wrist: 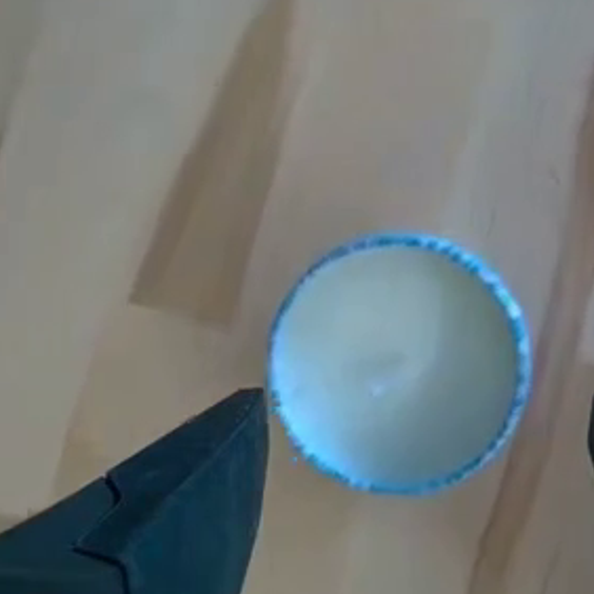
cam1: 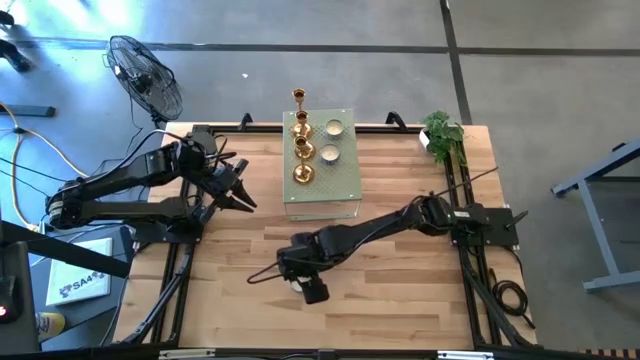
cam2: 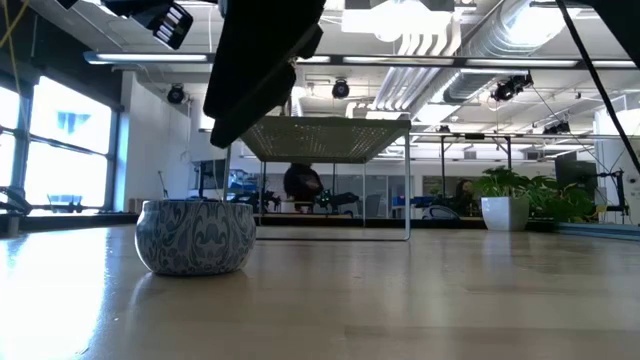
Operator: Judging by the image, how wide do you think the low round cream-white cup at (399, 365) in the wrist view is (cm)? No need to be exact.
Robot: 6
